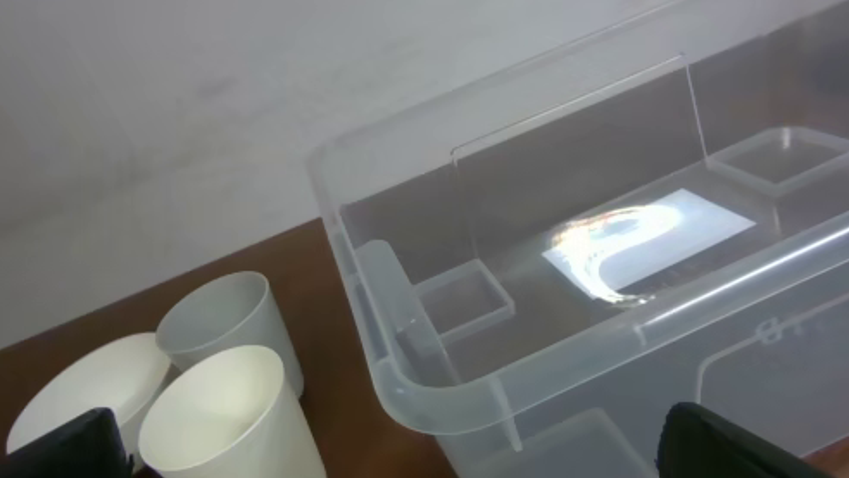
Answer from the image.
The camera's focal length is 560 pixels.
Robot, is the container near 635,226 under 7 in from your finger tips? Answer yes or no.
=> no
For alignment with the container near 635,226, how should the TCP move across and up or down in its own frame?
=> right by 6.9 in; down by 4.0 in
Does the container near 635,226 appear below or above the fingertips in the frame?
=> above
